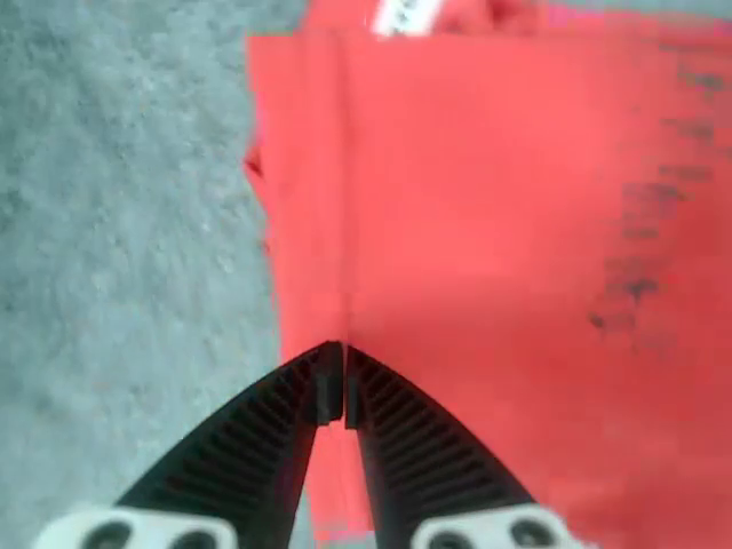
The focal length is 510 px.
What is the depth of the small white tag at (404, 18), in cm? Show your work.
Physical size: about 1.3 cm
Opposite edges: (375, 18), (435, 18)
Apparent size = 435 - 375 = 60 px
Depth = focal length * physical size / apparent size = 510 * 1.3 / 60 = 11.1 cm
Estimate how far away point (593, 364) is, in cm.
14.1
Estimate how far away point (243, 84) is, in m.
0.125
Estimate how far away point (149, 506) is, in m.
0.078
